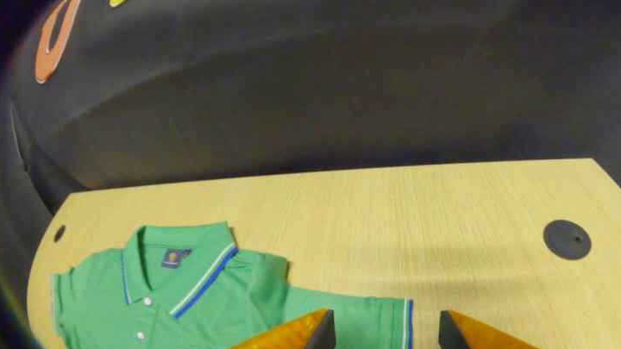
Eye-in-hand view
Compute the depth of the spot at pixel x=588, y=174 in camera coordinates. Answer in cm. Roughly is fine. 22 cm
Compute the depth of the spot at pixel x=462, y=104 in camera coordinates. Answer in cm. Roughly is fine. 26 cm
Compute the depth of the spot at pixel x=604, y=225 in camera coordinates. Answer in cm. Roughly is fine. 16 cm
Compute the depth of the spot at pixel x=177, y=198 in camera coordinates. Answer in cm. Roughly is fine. 37 cm
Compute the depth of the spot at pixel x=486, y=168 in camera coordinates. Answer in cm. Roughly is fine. 28 cm
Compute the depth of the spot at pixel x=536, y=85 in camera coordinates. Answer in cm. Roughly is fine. 22 cm
